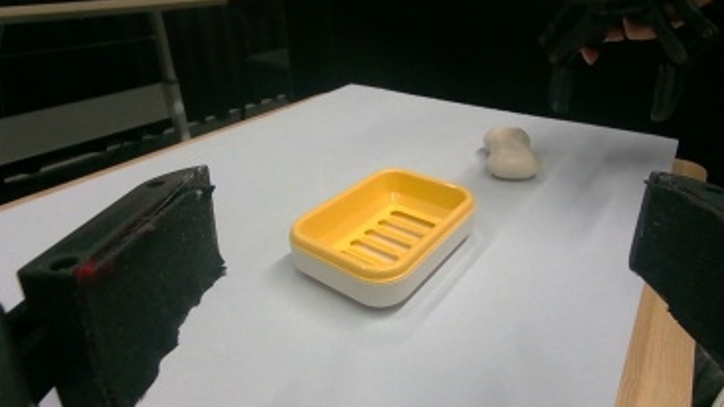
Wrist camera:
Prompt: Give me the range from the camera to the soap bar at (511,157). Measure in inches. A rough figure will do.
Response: around 17in

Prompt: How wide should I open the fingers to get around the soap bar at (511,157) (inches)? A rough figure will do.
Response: around 2in

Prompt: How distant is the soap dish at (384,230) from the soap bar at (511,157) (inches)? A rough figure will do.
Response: around 6in

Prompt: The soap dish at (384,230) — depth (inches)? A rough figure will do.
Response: around 13in

